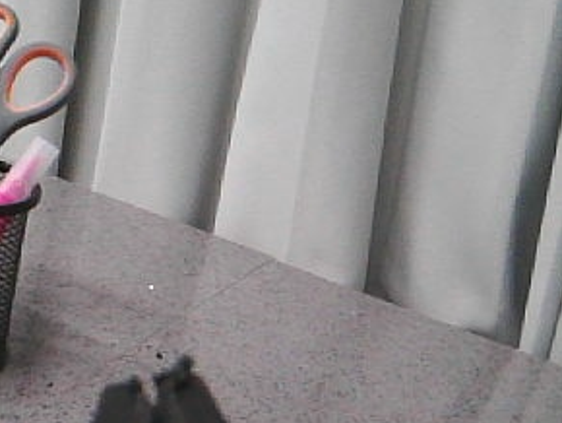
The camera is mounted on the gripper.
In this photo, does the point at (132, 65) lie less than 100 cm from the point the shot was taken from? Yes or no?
Yes
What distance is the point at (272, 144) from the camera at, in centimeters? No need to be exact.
About 75 cm.
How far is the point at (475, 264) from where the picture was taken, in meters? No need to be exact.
Roughly 0.75 m from the viewpoint.
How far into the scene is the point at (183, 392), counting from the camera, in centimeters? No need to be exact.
Close to 11 cm.
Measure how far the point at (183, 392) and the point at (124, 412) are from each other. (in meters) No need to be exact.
Around 0.01 m, point to point.
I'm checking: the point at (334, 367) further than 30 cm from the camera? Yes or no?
Yes
